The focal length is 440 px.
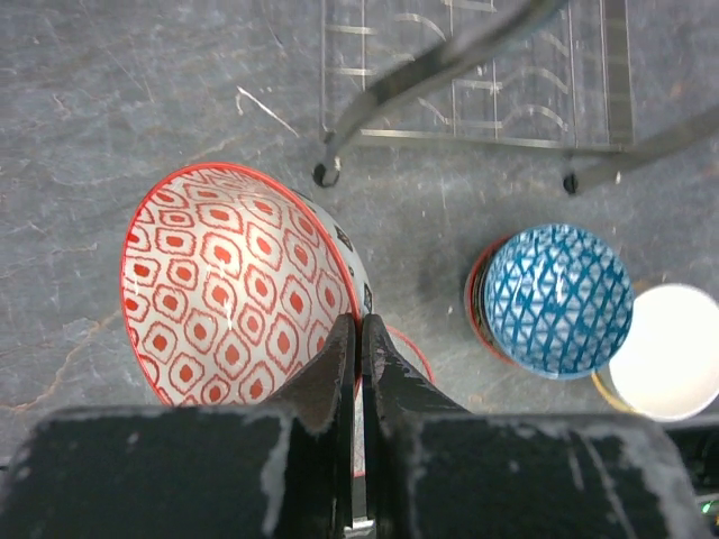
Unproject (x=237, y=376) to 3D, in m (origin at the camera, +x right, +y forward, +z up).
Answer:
(-0.054, 0.185, -0.046)

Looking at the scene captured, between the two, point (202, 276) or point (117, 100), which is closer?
point (202, 276)

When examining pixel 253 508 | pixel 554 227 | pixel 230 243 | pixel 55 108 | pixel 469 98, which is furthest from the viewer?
pixel 469 98

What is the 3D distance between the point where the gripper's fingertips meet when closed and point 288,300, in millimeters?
45

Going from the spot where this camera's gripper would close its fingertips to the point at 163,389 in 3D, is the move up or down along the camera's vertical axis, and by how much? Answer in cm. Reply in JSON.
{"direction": "down", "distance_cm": 3.0}

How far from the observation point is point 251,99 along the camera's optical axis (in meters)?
0.40

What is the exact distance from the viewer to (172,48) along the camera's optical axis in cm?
38.7

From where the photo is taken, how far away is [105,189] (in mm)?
367

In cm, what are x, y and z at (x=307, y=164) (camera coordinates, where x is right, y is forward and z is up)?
(-5.4, 40.5, 9.6)

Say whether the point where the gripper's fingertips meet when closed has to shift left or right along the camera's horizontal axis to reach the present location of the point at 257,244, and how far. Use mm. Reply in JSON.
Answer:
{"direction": "left", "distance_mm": 42}

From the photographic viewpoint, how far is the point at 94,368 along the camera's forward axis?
0.35 m

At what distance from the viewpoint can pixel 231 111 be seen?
0.39 meters

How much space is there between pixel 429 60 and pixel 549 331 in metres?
0.25

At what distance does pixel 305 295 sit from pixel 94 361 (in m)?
0.27

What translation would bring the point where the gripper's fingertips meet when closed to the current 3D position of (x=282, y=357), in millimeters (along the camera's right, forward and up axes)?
(-32, 33, -18)

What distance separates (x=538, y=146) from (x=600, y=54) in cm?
13.9

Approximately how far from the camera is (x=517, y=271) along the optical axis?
14.81 inches

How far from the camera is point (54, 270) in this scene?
0.35 m

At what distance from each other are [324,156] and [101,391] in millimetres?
273

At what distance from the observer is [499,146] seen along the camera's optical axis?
44.8 cm

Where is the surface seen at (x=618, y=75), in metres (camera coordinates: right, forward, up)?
(0.282, 0.484, 0.216)

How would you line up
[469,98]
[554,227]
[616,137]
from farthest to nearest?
1. [616,137]
2. [469,98]
3. [554,227]

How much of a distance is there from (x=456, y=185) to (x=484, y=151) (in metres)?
0.05

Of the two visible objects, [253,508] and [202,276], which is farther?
[202,276]

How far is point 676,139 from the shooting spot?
1.106 feet

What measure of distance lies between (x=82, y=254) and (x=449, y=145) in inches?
13.62

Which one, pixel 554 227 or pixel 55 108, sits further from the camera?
pixel 55 108
